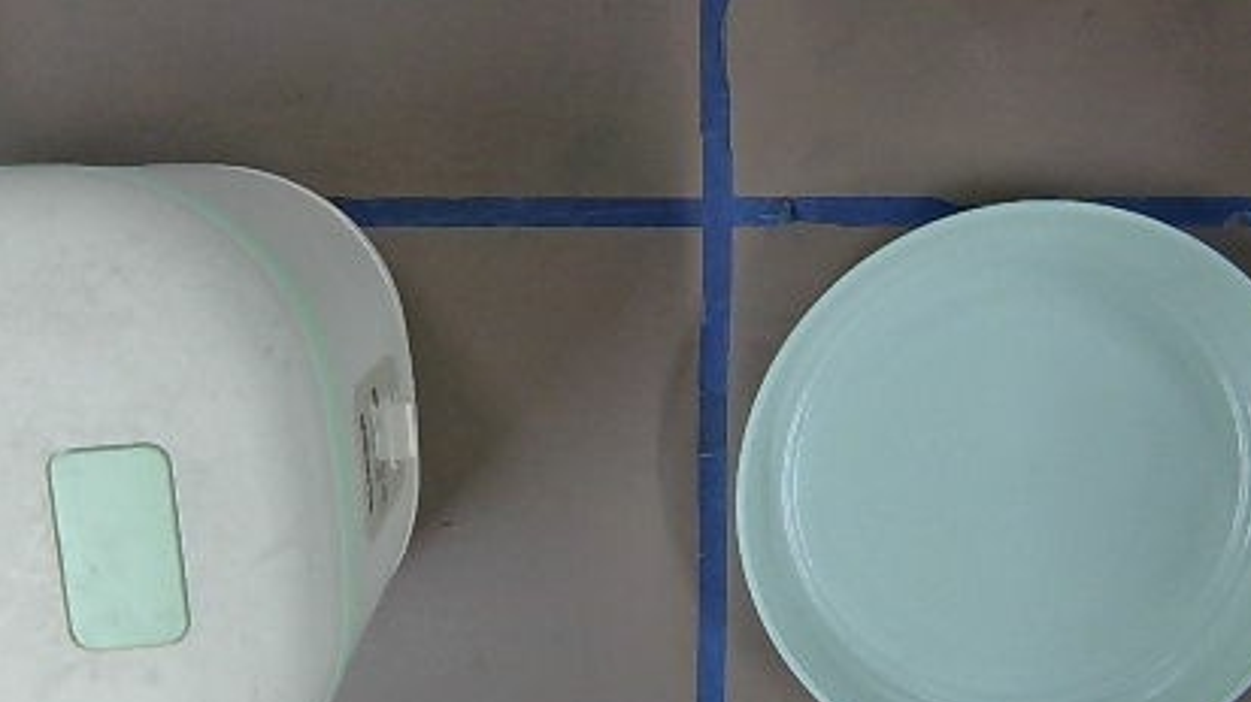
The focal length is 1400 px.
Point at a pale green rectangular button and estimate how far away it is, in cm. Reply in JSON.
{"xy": [116, 524], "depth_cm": 30.4}
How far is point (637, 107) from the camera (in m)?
0.477
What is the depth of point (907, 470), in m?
0.486
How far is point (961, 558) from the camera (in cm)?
49.1
